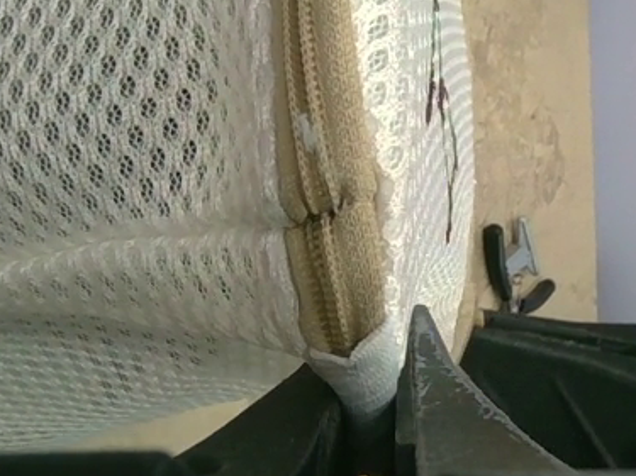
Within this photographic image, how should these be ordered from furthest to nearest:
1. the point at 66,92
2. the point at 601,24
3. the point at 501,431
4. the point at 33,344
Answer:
the point at 601,24, the point at 33,344, the point at 66,92, the point at 501,431

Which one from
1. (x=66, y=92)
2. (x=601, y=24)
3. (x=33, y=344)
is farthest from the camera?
(x=601, y=24)

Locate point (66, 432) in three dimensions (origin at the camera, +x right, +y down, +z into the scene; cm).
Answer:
(-5.0, 3.9, 15.9)

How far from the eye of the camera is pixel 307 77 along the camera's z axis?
0.092 m

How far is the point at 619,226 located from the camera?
0.691 m

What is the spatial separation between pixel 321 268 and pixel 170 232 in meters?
0.027

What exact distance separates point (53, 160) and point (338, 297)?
0.167ft

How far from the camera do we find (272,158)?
0.320 feet

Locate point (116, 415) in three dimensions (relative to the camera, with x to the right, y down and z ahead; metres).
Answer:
(-0.039, 0.035, 0.152)

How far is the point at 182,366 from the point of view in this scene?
0.134 meters

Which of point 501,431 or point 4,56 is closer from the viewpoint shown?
point 501,431

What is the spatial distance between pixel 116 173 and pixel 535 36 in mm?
525

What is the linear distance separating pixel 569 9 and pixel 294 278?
607 mm

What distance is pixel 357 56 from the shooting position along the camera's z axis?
0.091 meters

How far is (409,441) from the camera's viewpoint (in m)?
0.083

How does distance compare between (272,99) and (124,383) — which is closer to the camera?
(272,99)

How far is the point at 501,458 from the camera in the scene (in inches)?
3.03

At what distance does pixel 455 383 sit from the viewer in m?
0.102

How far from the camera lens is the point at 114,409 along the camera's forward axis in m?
0.151

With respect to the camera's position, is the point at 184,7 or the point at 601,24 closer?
the point at 184,7

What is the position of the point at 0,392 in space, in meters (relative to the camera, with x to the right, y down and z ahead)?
(-0.060, 0.029, 0.151)

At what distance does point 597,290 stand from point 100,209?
0.680 metres

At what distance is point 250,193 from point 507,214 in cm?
46.5
